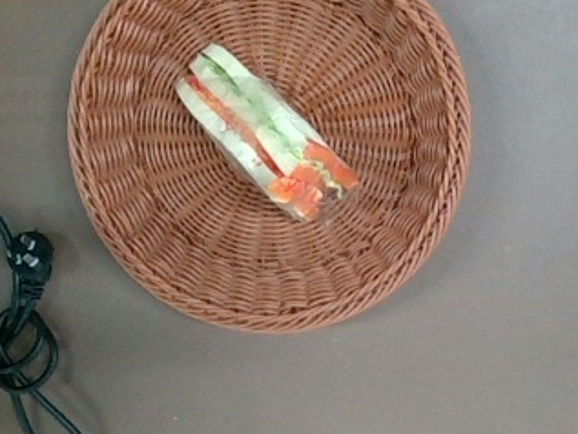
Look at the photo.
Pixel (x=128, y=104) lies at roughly 56.0 cm from the camera.
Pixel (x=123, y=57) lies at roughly 53.8 cm from the camera.
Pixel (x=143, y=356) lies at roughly 61.2 cm from the camera.
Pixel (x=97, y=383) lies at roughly 62.0 cm from the camera.
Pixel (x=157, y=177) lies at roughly 57.3 cm from the camera.
